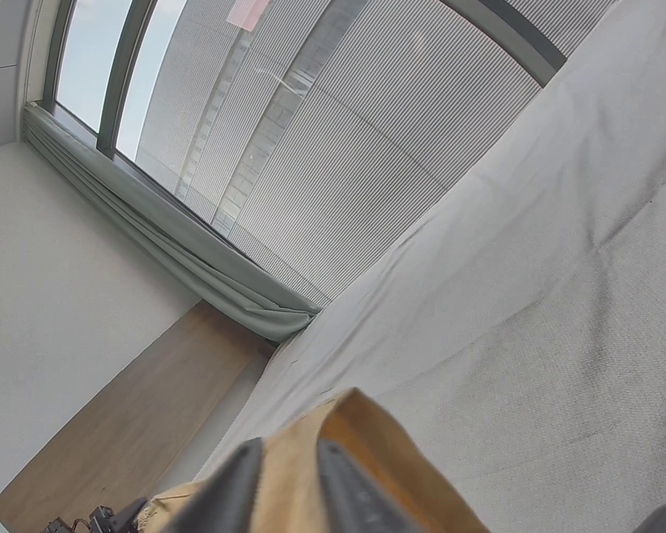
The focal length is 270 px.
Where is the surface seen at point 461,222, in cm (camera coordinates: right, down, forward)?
(27.4, -9.7, 56.7)

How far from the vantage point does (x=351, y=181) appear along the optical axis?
107.0 cm

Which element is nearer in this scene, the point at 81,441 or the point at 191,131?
the point at 81,441

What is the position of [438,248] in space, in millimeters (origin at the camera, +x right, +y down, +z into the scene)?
(227, -40, 577)

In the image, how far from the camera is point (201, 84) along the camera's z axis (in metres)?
1.040

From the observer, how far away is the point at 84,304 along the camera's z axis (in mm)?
909

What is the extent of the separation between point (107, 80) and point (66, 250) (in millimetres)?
966

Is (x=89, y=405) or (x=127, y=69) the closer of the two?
(x=89, y=405)

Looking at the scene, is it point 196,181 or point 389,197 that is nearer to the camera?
point 389,197

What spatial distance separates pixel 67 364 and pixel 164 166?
1095 millimetres

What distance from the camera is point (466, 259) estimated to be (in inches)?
17.11

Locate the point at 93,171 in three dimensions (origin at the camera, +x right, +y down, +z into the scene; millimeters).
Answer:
(-1270, -563, 1108)

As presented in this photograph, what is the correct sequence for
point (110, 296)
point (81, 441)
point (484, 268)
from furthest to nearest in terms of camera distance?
1. point (110, 296)
2. point (81, 441)
3. point (484, 268)

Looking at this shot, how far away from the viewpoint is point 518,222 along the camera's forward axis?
0.368m

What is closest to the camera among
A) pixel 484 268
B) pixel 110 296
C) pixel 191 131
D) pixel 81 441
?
pixel 484 268

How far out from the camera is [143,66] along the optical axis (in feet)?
3.451

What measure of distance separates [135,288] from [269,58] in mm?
1218

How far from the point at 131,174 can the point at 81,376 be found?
112.5cm

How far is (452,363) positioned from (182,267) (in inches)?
49.81

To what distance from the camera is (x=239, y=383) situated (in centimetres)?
114.4

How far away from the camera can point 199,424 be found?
872mm

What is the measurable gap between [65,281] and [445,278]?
58.97 inches

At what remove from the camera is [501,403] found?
0.193 m
